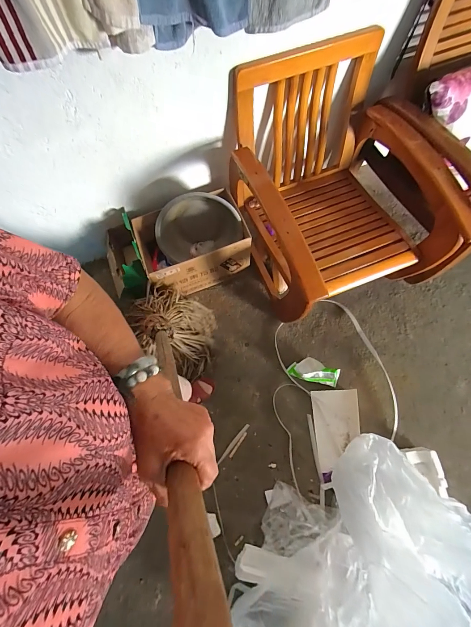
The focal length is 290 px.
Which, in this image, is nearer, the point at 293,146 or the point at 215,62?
the point at 215,62

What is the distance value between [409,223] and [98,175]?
1.519m

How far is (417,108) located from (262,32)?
70.3 cm

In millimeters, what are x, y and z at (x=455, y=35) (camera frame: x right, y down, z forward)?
(827, -1051, 1050)

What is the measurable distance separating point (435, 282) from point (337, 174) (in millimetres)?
711

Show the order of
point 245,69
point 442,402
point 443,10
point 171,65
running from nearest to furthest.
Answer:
point 171,65 < point 245,69 < point 443,10 < point 442,402

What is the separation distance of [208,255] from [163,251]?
287mm

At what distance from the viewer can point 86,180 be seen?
0.996m

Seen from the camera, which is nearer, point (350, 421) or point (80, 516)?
point (80, 516)

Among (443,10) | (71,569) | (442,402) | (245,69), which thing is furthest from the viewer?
(442,402)

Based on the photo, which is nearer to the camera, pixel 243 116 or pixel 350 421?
pixel 243 116

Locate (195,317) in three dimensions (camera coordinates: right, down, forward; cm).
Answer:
(-16.3, 1.2, 117.8)

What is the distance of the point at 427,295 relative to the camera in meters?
1.426

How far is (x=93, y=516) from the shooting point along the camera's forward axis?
238 mm

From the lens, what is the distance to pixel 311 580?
92.8cm

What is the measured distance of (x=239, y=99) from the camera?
0.952 m

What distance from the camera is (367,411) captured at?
1.233 meters

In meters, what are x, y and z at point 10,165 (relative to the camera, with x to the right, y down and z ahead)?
(-0.697, -0.460, 0.845)

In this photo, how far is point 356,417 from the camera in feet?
3.972

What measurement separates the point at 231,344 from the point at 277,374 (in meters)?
0.239

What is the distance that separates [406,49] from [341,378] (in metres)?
1.369

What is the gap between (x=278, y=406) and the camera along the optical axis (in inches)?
49.10

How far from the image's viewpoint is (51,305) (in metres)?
0.301
